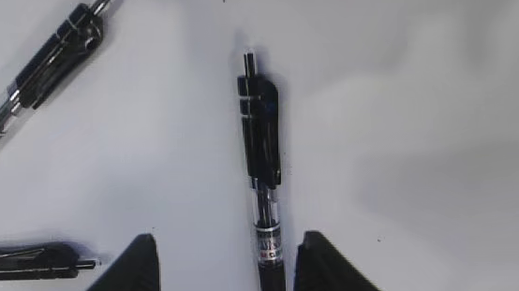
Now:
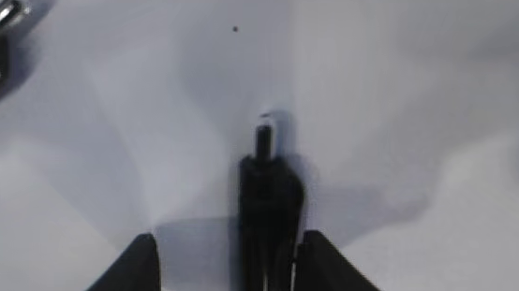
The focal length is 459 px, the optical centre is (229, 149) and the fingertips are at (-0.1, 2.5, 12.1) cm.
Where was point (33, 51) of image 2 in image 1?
[115, 26]
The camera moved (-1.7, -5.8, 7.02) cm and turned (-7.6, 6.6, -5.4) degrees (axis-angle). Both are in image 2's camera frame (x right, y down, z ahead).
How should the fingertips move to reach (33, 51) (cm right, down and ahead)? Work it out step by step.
Match in image 1: (115, 26)
Lens distortion: small
With the camera's turn undone = (115, 26) rotated by (7.6, -6.6, 5.4) degrees = (66, -62)
Disparity in y = -62 - 51 = -113 px
Pixels from centre = -62 - 149 = -211 px
Depth = (focal length · move down - pixels from centre · move ahead) / disparity = (459 · (-5.8) - (-211) · 7.02) / (-113) = (-2662.2 - (-1481.22)) / (-113) = -1180.98 / (-113) = 10.5 cm
Right of the camera = (x - centre x) · depth / focal length = (33 - 229) · 10.5 / 459 = -4.5 cm
Down from the camera = (y - centre y) · depth / focal length = (51 - 149) · 10.5 / 459 = -2.2 cm
From the fingertips = (right, down, depth) - fingertips = (-4.5, -2.2, 10.5) - (-0.1, 2.5, 12.1) = (-4.4, -4.7, -1.6) cm
Between the fingers? no
